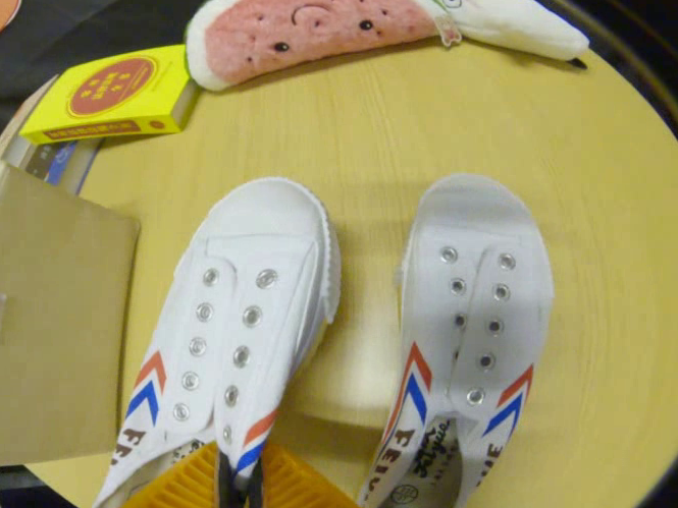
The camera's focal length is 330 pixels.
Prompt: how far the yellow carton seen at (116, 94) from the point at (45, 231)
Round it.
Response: 25 centimeters

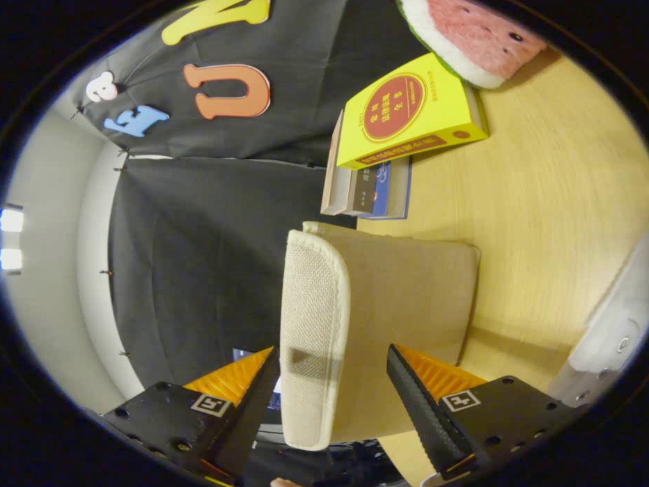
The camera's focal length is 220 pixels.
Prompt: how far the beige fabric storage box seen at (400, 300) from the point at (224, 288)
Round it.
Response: 105 centimeters

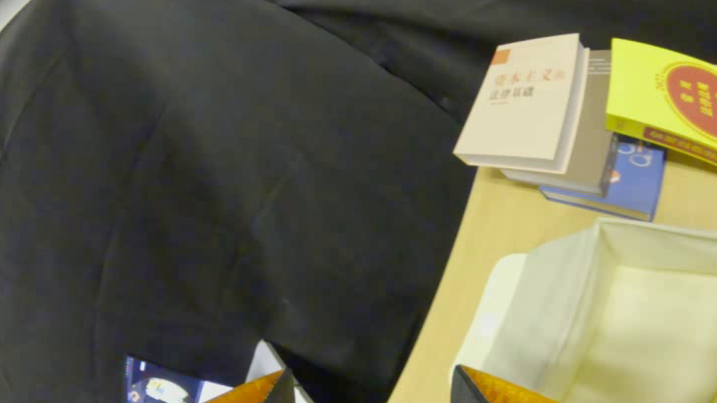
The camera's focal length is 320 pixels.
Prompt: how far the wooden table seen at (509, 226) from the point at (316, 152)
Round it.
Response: 49 centimeters

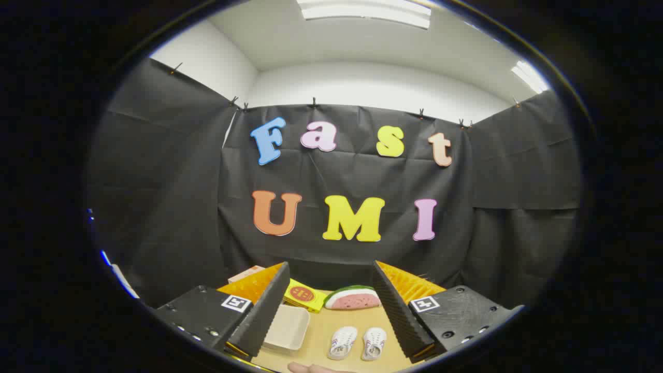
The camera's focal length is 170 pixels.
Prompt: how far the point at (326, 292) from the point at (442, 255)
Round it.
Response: 78 centimeters

